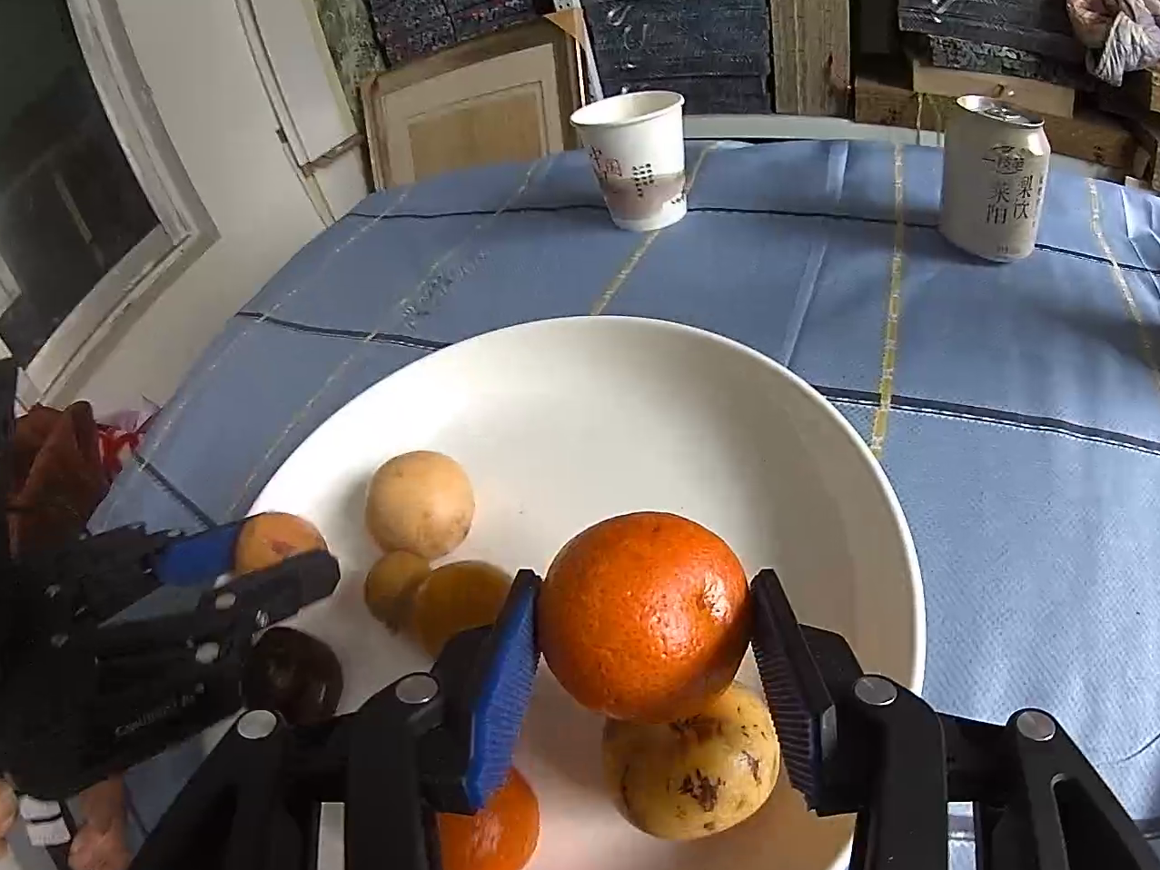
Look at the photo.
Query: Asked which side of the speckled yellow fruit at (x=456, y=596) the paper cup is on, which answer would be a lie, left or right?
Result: Left.
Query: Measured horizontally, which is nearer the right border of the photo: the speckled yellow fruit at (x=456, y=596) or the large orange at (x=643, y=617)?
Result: The large orange.
